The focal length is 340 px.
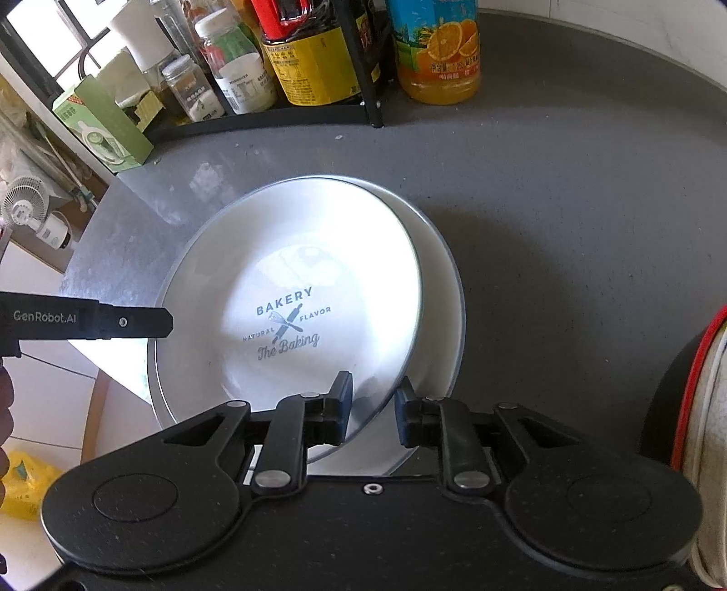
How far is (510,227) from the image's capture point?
0.774ft

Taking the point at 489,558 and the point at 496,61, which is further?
the point at 496,61

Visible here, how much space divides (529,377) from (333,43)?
0.294 metres

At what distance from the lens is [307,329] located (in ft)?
0.575

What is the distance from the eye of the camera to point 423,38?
8.33 inches

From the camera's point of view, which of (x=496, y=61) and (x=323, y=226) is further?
(x=496, y=61)

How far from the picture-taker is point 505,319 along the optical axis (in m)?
0.217

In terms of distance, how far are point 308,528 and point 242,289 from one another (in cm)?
16.9

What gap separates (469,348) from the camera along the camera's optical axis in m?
0.216

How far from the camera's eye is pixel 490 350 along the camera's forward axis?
0.213 meters

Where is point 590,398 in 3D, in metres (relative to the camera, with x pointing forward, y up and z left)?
(0.186, -0.065, -0.145)

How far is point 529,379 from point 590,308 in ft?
0.231

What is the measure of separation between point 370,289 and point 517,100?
269mm

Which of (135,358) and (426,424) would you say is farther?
(135,358)

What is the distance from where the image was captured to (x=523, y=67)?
0.288 metres

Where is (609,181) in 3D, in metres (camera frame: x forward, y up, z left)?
(0.229, 0.106, -0.206)

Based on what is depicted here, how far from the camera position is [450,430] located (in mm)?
75

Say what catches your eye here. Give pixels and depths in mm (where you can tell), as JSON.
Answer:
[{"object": "counter", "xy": [567, 237], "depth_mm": 224}, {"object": "stacked bowls", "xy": [700, 409]}]
